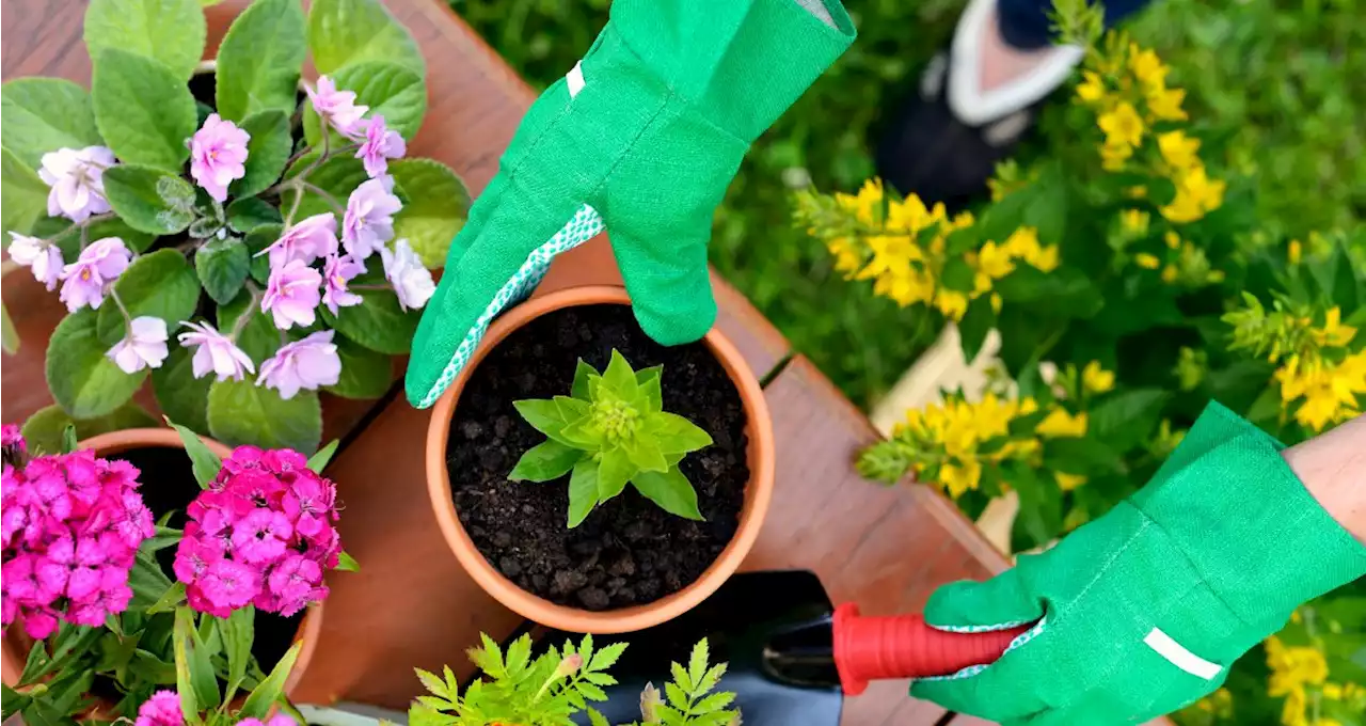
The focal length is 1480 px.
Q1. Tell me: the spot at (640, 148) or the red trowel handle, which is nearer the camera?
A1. The spot at (640, 148)

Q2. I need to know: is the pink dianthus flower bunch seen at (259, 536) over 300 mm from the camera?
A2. Yes

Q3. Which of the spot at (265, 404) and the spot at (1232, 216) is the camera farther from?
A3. The spot at (1232, 216)

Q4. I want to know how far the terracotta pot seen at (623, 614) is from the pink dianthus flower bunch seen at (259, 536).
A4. 158 mm

